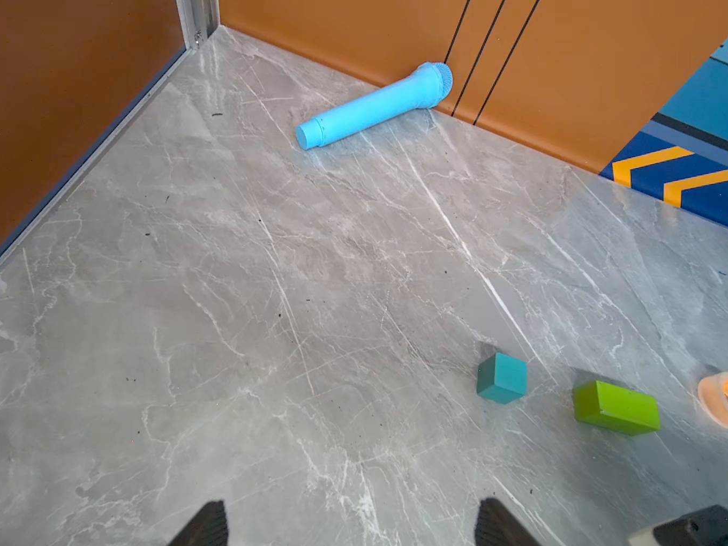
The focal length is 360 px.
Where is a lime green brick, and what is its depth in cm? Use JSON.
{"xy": [610, 407], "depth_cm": 31.7}
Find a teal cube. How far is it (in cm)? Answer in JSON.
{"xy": [500, 371], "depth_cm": 31.1}
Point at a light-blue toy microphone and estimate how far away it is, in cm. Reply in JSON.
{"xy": [421, 90], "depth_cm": 46.0}
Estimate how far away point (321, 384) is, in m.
0.307
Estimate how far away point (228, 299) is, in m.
0.324
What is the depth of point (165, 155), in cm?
37.8
